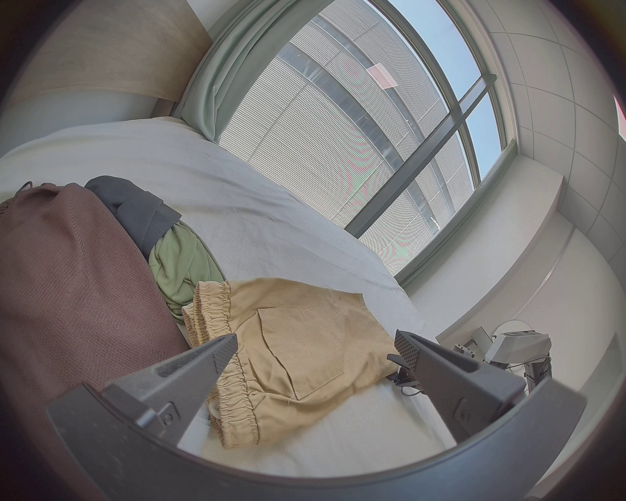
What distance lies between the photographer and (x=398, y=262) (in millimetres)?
1926

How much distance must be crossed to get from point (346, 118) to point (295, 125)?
37.2 cm

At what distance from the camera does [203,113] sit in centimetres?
62.7

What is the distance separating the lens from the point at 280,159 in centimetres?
105.5

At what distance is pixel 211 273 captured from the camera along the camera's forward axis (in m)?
0.202

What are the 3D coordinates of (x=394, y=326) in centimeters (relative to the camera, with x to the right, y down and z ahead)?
(30.6, 28.3, 56.1)

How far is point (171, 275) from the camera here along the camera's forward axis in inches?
6.19

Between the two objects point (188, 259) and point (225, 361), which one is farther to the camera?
point (188, 259)

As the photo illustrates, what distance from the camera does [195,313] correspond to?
5.43 inches

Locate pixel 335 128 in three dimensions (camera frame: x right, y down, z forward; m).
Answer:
(0.162, -0.864, 1.021)

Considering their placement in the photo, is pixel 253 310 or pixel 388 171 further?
pixel 388 171

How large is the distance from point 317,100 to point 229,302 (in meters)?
1.260

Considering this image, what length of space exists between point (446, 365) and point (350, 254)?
86.3 cm

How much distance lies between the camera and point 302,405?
13.9 cm

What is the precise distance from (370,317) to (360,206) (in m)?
1.224

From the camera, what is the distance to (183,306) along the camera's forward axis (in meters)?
0.150

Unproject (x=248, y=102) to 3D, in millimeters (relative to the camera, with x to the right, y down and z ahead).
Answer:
(-380, -879, 758)

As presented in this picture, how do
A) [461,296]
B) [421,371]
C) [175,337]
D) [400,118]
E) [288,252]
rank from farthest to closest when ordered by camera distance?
[461,296]
[400,118]
[288,252]
[175,337]
[421,371]

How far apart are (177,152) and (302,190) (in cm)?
94.6

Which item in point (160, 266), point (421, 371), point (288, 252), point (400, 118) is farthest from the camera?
point (400, 118)

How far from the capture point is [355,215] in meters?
1.544

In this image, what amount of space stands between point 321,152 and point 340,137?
0.586ft

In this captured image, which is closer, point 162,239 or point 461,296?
point 162,239
